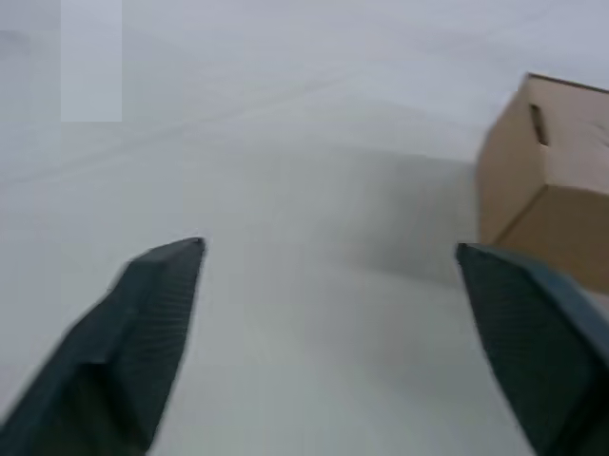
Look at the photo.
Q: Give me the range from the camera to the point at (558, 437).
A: Roughly 2.5 in.
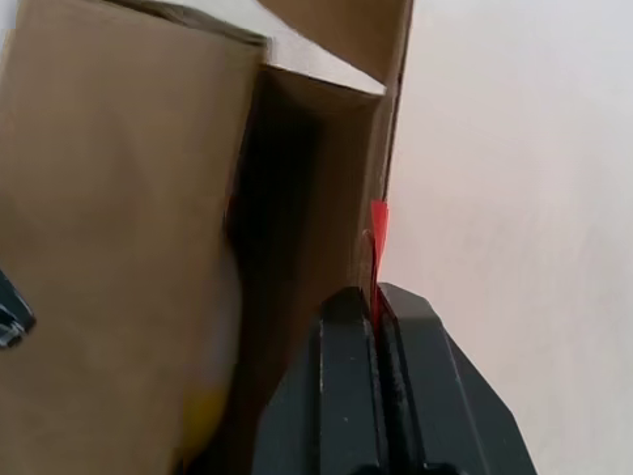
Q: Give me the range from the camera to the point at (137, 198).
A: Roughly 4.4 in.
